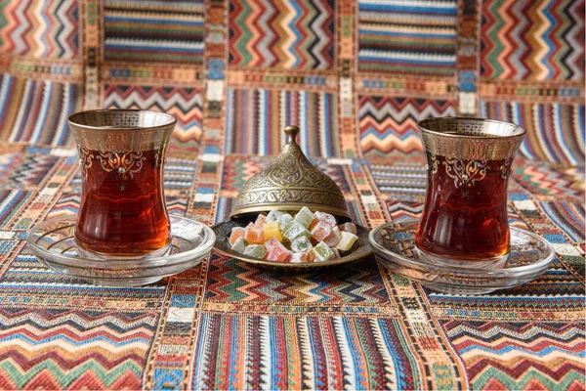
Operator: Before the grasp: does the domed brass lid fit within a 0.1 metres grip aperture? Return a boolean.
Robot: true
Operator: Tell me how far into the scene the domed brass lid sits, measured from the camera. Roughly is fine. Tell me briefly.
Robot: 0.78 metres, roughly.
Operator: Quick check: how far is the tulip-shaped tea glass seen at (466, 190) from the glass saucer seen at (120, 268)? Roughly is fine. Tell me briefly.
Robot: Estimated: 0.20 metres.
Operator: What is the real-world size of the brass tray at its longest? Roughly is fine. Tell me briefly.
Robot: I make the brass tray about 0.10 metres.
